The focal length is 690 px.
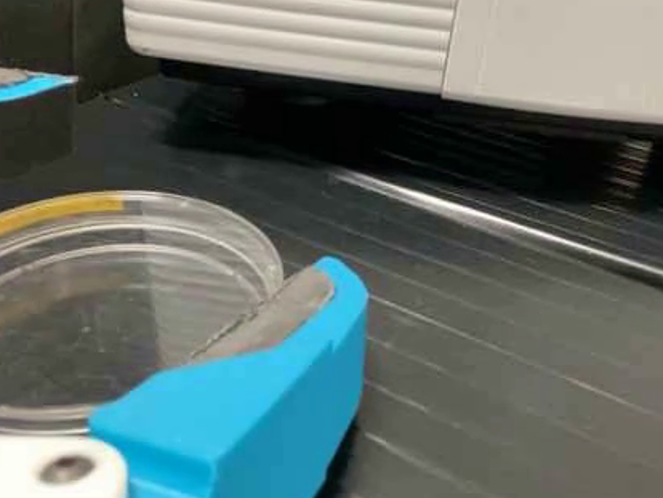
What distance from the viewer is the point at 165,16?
0.825 feet

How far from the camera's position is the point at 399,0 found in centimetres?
23.7

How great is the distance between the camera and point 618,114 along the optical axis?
250 millimetres

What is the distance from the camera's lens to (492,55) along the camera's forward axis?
243 millimetres

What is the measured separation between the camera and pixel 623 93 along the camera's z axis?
245 millimetres

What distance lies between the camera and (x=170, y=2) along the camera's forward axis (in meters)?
0.248

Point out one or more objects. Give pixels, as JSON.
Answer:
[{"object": "black ribbed platform", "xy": [575, 357]}, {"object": "clear petri dish", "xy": [80, 309]}]
